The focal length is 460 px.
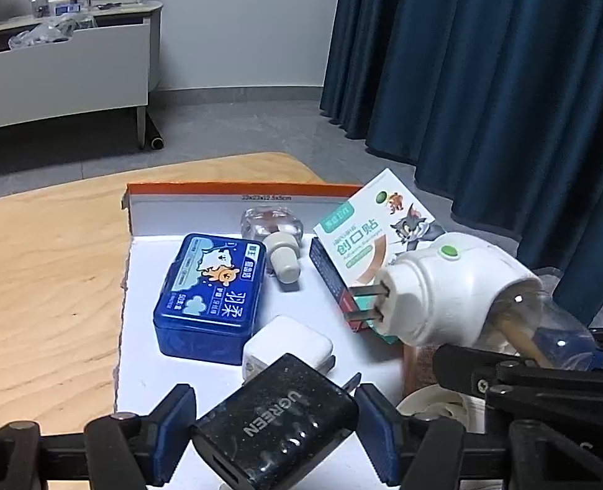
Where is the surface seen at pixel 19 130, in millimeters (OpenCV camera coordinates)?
(-988, -431, 1398)

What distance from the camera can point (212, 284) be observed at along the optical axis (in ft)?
0.926

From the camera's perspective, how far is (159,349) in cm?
27.4

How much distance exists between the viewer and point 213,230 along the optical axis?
0.377 metres

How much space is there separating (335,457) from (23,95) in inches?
46.75

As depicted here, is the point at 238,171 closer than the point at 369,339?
No

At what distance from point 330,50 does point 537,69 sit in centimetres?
90.0

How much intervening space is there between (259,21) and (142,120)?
656mm

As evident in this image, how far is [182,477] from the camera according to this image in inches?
8.24

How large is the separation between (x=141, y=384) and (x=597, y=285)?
0.974m

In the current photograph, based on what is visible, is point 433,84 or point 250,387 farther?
point 433,84

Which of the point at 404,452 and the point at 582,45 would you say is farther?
the point at 582,45

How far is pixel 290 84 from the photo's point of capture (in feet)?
6.106

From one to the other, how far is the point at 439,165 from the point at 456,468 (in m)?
1.379

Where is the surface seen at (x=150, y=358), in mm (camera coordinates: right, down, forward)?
(-93, 69, 269)

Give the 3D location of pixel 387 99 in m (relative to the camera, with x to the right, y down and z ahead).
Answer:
(0.285, -0.483, 1.472)

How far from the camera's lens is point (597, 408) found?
96 millimetres

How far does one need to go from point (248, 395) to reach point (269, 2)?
5.748 feet

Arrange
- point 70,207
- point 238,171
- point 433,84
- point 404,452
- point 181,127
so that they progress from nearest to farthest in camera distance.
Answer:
point 404,452, point 70,207, point 238,171, point 433,84, point 181,127

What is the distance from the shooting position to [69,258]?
1.100 ft

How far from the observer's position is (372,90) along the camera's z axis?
1.579 m

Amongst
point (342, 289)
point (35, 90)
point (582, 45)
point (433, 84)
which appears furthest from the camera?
point (433, 84)

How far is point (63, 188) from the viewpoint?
0.421m
